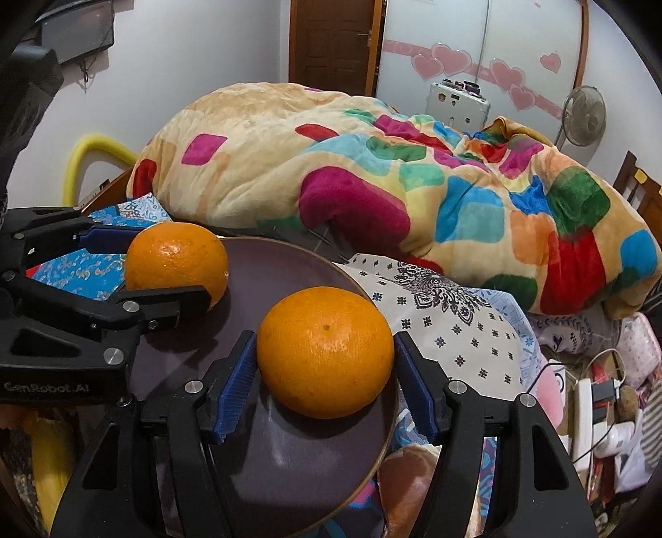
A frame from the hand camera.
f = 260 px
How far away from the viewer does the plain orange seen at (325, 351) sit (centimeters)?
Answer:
roughly 9 cm
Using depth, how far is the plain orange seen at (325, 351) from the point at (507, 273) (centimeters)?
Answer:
roughly 34 cm
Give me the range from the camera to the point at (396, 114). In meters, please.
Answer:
roughly 0.74 m
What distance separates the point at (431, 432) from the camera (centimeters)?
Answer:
roughly 6 cm
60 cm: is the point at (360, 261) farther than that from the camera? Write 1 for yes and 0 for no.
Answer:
0
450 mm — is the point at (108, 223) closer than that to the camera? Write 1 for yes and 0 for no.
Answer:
1
